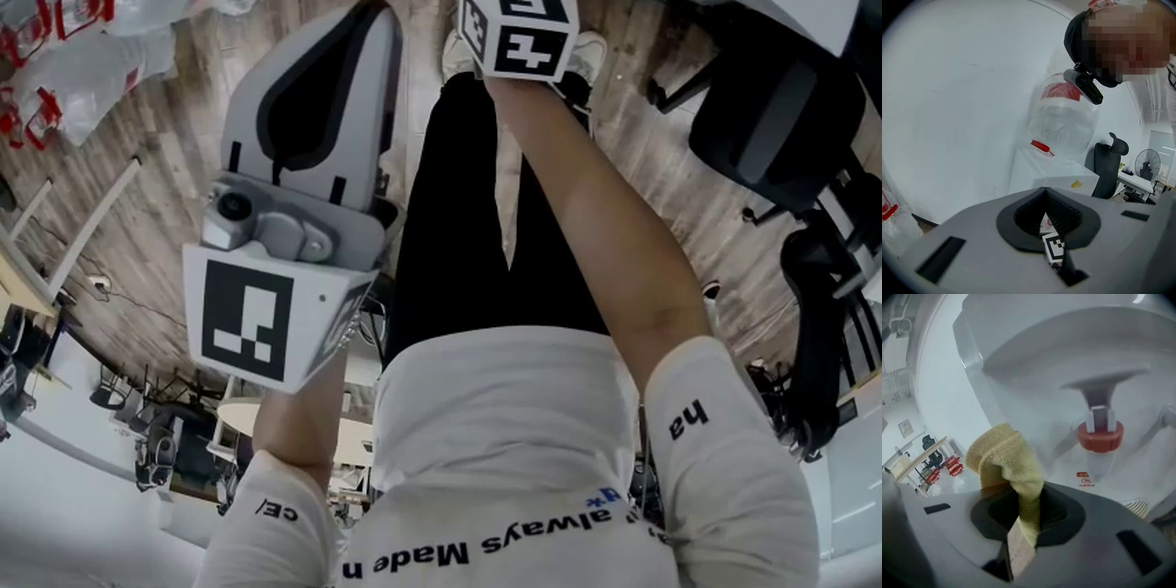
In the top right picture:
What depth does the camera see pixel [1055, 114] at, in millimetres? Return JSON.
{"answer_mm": 239}
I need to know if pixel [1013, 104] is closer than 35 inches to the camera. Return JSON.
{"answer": true}
